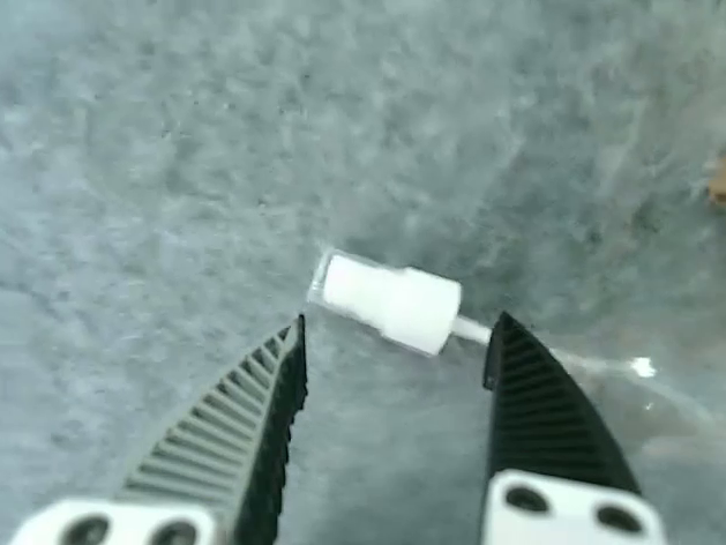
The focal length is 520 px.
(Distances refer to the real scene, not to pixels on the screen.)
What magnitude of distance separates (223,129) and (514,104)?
83 mm

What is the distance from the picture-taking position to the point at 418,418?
0.555 feet

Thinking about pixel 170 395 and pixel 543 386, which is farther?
pixel 170 395

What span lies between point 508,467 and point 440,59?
110 millimetres

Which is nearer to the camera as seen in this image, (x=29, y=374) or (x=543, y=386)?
(x=543, y=386)

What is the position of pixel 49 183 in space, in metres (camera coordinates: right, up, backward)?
(-0.090, 0.026, -0.150)

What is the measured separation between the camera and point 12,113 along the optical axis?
0.478ft

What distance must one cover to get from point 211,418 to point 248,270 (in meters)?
0.065

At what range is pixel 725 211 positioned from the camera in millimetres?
157

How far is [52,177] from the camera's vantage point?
150 millimetres

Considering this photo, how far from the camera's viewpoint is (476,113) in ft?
0.491

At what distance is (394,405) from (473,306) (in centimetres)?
4.1

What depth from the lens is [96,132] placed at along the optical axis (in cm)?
14.7

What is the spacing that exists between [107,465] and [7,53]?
0.127 metres

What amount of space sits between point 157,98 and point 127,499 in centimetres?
10.8

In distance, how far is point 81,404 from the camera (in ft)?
0.539

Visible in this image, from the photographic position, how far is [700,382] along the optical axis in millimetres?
167

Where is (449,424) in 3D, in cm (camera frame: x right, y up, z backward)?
(2.8, -5.0, -17.0)

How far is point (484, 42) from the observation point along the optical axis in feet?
0.478

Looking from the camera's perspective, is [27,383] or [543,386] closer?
[543,386]

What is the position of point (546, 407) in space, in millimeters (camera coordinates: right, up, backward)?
(35, -25, -98)
